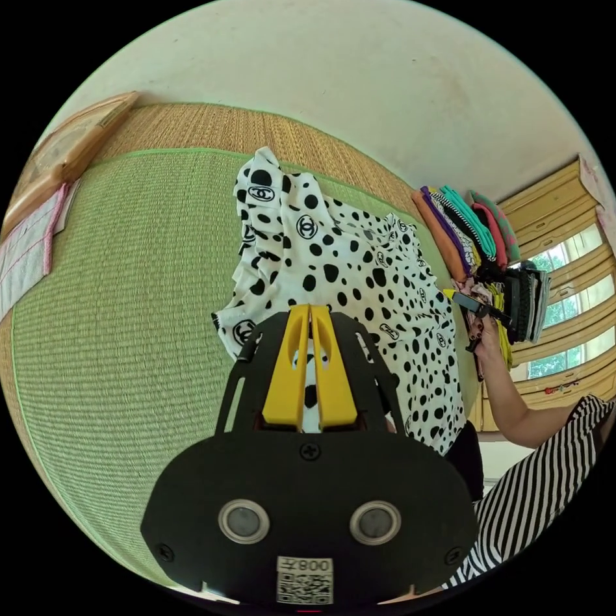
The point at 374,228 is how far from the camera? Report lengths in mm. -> 610mm
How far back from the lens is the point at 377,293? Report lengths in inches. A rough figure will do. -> 20in
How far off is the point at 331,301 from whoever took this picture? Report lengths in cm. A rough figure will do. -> 41cm
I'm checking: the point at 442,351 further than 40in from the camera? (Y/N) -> N
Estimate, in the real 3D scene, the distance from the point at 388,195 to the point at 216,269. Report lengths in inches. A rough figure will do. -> 37in
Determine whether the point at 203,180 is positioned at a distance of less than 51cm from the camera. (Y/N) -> Y
